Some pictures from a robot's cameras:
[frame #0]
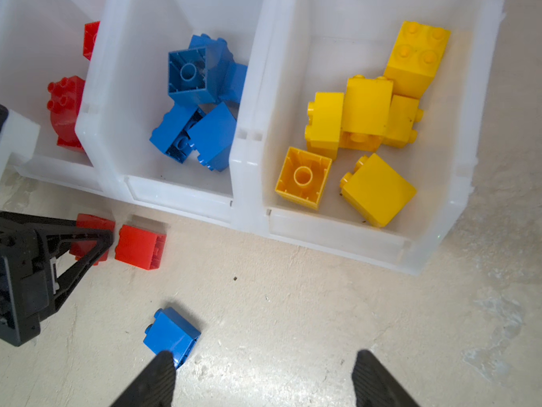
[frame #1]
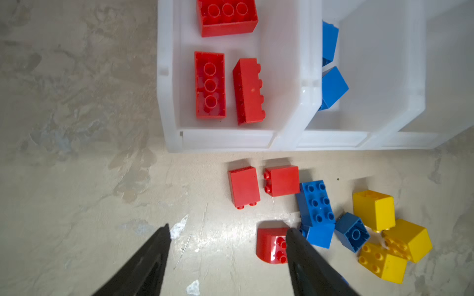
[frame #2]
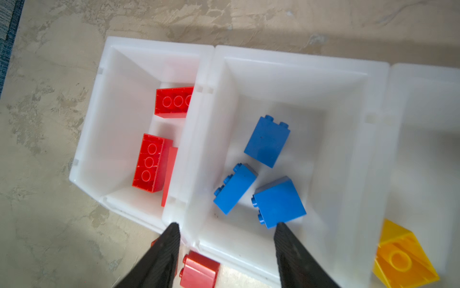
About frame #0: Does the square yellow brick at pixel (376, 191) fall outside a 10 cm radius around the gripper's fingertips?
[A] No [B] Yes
[B] Yes
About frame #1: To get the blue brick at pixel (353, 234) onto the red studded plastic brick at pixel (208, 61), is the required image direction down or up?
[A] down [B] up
[B] up
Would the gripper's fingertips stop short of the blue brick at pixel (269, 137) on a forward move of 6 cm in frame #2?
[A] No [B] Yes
[B] Yes
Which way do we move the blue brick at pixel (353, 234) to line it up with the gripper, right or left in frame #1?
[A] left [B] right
[A] left
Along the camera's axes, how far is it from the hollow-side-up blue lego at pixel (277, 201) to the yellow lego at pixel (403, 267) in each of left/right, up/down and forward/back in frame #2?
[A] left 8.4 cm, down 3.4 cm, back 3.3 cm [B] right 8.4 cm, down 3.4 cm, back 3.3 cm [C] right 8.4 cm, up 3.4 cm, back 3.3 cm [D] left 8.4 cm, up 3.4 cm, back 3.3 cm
[B] right 8.4 cm, down 3.4 cm, back 3.3 cm
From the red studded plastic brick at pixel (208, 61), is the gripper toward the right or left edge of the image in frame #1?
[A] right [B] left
[A] right
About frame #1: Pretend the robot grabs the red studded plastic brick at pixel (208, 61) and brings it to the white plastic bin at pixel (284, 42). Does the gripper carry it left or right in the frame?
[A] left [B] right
[B] right
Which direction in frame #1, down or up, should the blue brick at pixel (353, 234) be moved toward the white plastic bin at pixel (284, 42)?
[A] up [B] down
[A] up
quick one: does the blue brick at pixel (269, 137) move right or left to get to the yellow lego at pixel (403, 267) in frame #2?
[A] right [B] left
[A] right
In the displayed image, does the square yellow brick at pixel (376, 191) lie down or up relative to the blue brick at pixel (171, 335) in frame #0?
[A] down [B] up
[B] up
